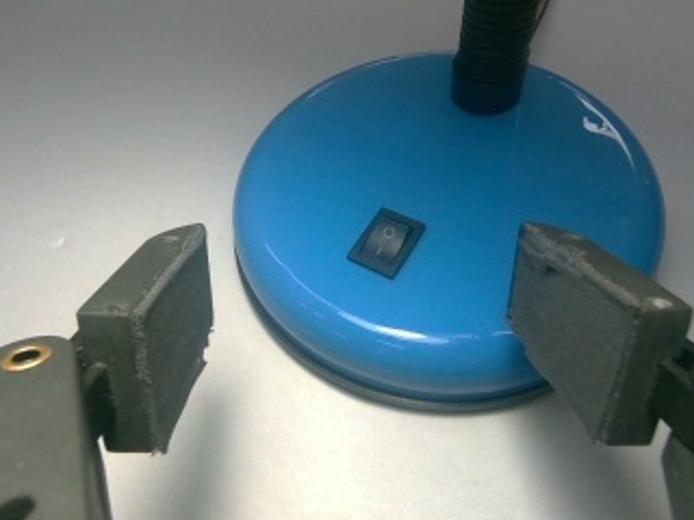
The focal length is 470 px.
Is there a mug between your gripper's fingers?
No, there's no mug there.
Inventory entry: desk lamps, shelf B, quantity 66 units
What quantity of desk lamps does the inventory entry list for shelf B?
The entry lists 66 units.
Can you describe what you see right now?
A glossy blue round base with a black rocker switch and a dark ribbed neck sits on a pale surface, with my two dark gripper fingers in front of it.
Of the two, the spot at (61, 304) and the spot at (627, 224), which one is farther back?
The spot at (61, 304), I'd say.
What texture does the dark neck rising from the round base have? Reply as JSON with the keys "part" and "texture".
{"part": "neck", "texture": "ribbed"}
